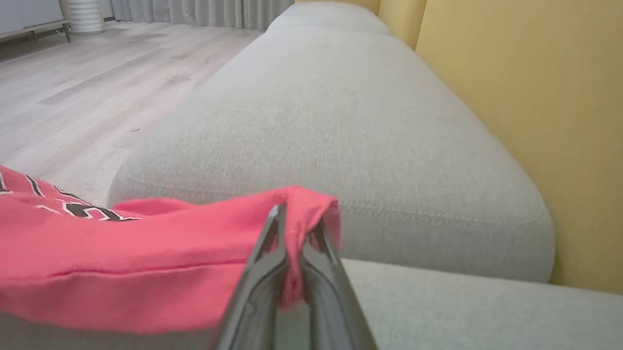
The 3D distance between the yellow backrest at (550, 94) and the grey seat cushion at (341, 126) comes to 0.29 m.
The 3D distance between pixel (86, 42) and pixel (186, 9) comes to 1.14 m.
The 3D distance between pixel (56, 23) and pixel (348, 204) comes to 2.86 m.
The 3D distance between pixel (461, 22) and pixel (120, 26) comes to 3.27 m.
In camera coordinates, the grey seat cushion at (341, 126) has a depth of 0.43 m.
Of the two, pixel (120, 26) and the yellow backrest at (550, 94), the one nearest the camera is the yellow backrest at (550, 94).
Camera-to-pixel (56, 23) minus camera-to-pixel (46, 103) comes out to 0.84 m.
